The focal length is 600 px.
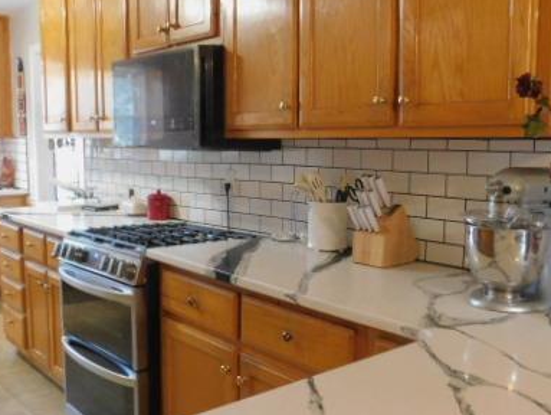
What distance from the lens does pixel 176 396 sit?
2228mm

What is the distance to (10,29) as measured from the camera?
5.43 m

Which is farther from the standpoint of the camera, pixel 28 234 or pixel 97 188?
pixel 97 188

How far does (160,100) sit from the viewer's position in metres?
2.64

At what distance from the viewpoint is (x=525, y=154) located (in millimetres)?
1764

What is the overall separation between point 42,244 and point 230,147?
1292mm

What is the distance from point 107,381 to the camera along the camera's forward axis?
248 centimetres

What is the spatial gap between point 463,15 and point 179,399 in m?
1.62

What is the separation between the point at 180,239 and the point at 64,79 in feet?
5.36

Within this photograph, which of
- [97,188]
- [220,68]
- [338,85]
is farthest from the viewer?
[97,188]

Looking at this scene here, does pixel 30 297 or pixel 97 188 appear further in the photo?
pixel 97 188

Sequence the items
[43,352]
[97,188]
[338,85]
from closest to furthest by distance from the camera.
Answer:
[338,85] < [43,352] < [97,188]

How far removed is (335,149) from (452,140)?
538 mm

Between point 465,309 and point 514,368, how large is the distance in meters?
0.39

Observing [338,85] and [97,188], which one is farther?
[97,188]

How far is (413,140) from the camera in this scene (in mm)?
2111

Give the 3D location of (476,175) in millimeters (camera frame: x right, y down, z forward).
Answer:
(656, -105, 1919)

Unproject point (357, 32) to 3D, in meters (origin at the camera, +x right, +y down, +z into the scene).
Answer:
(0.26, -0.55, 1.86)

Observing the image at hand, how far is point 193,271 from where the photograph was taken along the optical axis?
6.93ft

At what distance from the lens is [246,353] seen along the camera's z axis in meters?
1.92

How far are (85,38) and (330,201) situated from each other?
1913 mm

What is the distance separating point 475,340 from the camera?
4.18 ft

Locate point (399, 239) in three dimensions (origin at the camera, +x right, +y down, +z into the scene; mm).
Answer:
(418, 109, 1996)
